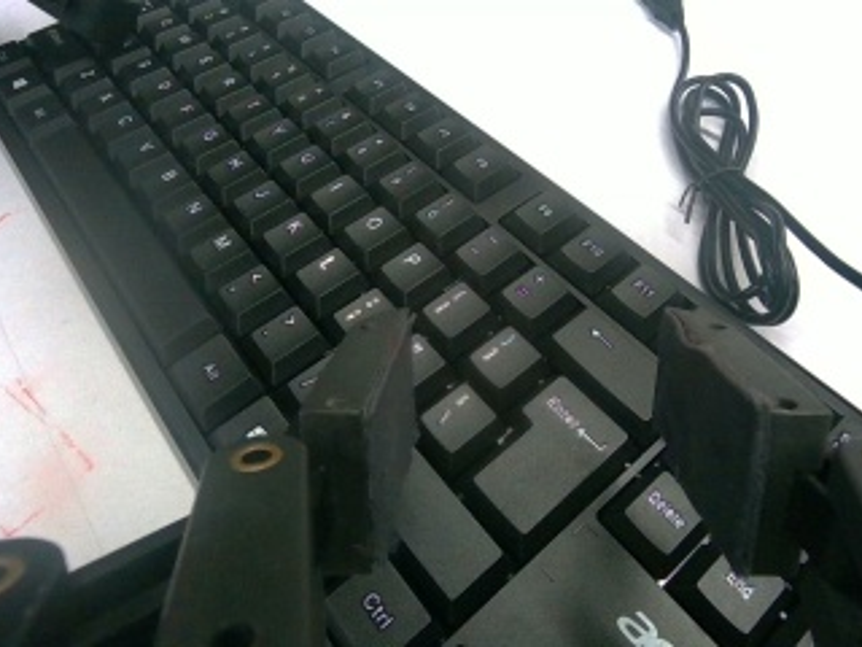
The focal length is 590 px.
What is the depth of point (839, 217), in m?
0.201
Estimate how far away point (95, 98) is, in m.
0.211
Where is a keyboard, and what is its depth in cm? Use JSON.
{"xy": [276, 198], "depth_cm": 17.8}
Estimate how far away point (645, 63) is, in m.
0.254
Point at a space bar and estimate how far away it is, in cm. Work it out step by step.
Position in the image: (176, 324)
Opposite edges: (98, 255), (145, 224)
Size in the image = √((145 - 98)² + (255 - 224)²) = 56 px
True size ≈ 1.6 cm
Depth = focal length × true size / size in the image = 590 × 1.6 / 56 = 16.9 cm
